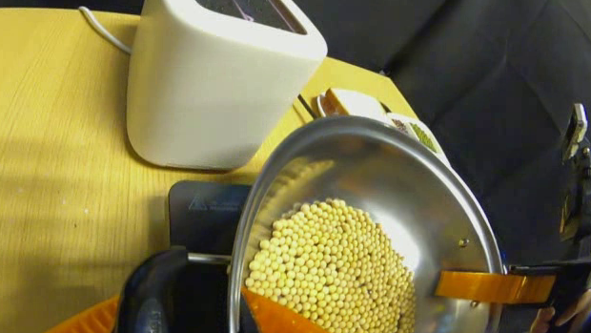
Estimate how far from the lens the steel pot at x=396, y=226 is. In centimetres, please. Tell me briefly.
Depth: 28.2 centimetres.
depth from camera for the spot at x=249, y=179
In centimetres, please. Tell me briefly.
Depth: 31.6 centimetres.
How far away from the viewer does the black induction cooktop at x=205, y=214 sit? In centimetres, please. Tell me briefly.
20.5 centimetres or so.
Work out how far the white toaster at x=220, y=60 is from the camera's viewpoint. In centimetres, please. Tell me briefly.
It's about 16.9 centimetres away.
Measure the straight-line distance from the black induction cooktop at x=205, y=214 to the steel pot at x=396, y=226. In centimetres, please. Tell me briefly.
My estimate is 18.2 centimetres.
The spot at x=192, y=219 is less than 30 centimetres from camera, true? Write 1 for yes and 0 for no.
1
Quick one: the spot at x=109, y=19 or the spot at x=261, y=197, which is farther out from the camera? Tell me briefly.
The farther one is the spot at x=109, y=19.
